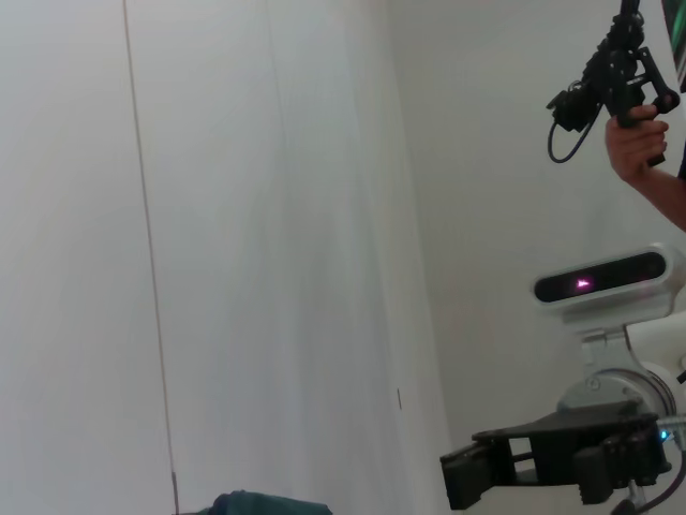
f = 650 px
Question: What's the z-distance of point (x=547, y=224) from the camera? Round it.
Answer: 159 centimeters or so.

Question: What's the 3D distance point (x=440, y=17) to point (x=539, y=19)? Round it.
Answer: It comes to 26 centimeters.

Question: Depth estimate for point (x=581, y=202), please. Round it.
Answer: The camera is 157 centimeters from point (x=581, y=202).

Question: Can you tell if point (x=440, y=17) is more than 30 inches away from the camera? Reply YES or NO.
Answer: YES

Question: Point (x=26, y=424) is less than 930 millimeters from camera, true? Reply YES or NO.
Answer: YES

